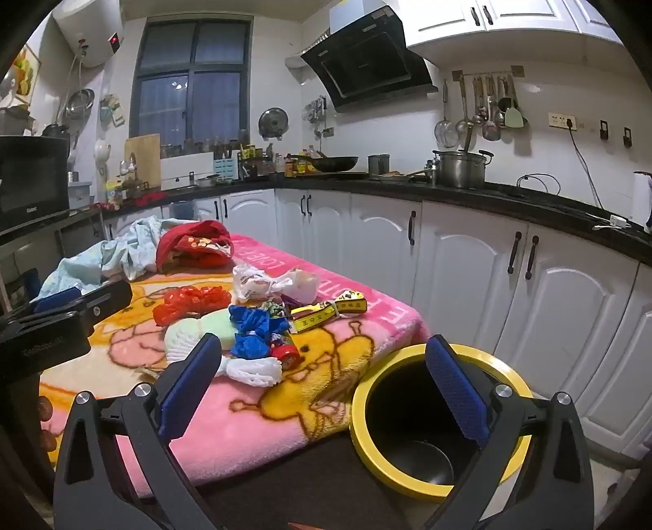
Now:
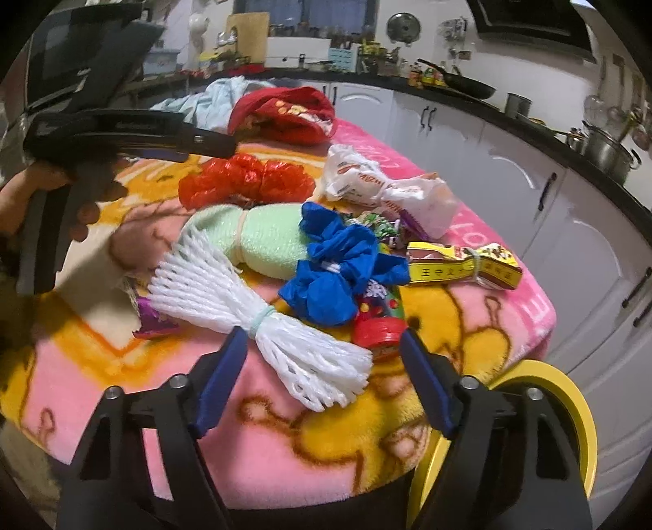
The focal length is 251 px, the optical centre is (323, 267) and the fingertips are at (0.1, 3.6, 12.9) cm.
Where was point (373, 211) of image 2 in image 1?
[267, 301]
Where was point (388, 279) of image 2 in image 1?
[279, 329]
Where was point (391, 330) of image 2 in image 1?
[287, 349]
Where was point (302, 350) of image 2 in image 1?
[248, 365]
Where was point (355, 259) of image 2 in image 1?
[261, 325]
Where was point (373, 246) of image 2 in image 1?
[266, 316]
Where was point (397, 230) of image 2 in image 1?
[284, 307]
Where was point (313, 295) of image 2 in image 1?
[246, 347]
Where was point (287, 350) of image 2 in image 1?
[242, 368]
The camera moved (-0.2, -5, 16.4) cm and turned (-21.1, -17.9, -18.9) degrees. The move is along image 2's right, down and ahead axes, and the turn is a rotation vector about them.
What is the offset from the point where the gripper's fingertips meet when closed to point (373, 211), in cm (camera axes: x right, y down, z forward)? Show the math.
In image 1: (267, 301)
Lens distortion: too large to triangulate
Depth by eye ≈ 23.4 cm
Right of the camera ≈ 4.7 cm
Down from the camera ≈ -5.4 cm
From the fingertips = (right, down, depth) − fingertips = (4.7, -5.4, 23.4) − (0.1, 3.6, 12.9) = (4.6, -9.0, 10.5) cm
Is that point where the fingertips would close? no
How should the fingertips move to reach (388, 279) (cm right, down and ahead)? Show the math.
In image 1: (279, 329)
Lens distortion: small
With the camera's turn undone = (279, 329) rotated by (21.1, 17.9, 18.9) degrees = (356, 232)
Disparity in y = 232 − 279 = -47 px
Pixels from centre = 232 − 267 = -35 px
Depth = (focal length × move down − pixels from centre × move ahead) ÷ disparity = (251 × (-5) − (-35) × 16.4) ÷ (-47) = (-1255 − (-574)) ÷ (-47) = -681 ÷ (-47) = 14.5 cm
Right of the camera = (x − centre x) × depth ÷ focal length = (388 − 323) × 14.5 ÷ 251 = 3.8 cm
Down from the camera = (y − centre y) × depth ÷ focal length = (279 − 267) × 14.5 ÷ 251 = 0.7 cm
From the fingertips = (right, down, depth) − fingertips = (3.8, 0.7, 14.5) − (0.1, 3.6, 12.9) = (3.7, -2.9, 1.6) cm
Is that point where the fingertips would close? no
